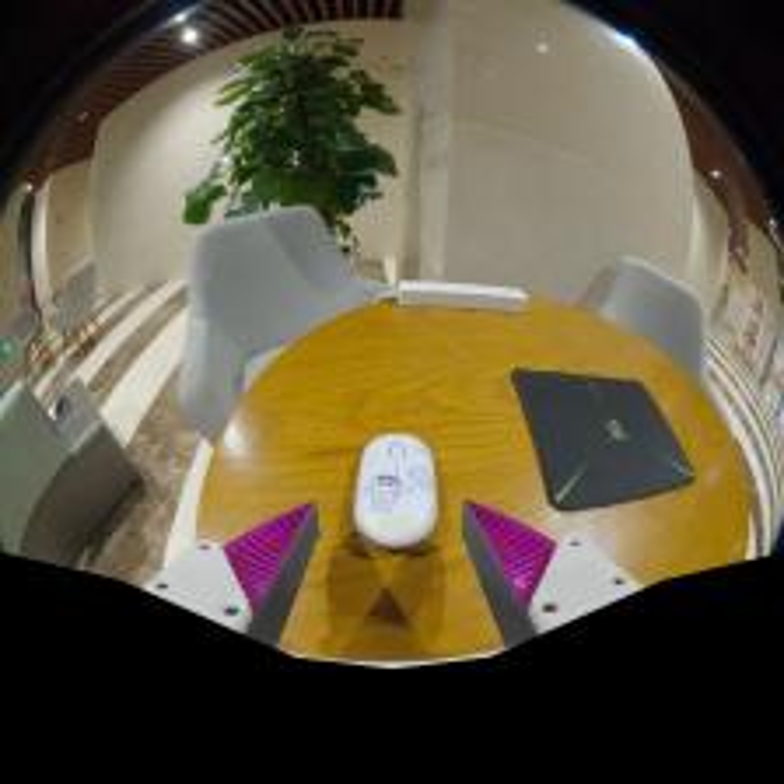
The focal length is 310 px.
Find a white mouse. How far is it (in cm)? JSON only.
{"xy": [397, 502], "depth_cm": 20.5}
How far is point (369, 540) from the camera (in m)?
0.205
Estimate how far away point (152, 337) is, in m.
1.943
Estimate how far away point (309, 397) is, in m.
0.325
